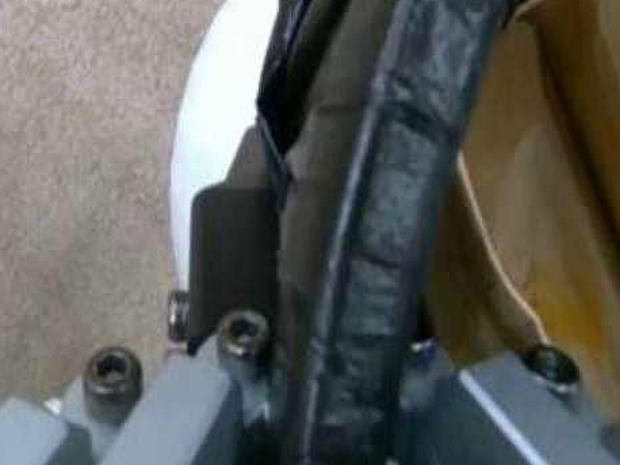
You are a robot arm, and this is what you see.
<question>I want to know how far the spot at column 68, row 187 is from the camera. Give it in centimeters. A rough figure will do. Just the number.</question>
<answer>44</answer>
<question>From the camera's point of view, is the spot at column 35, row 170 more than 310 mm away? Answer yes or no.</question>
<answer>yes</answer>
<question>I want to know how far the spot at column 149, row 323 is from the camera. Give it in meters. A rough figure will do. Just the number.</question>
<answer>0.45</answer>
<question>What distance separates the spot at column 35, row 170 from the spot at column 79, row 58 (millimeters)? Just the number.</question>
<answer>75</answer>
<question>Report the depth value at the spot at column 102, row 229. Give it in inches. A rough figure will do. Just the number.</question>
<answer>18</answer>
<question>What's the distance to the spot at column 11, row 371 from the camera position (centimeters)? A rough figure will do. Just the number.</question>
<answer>40</answer>
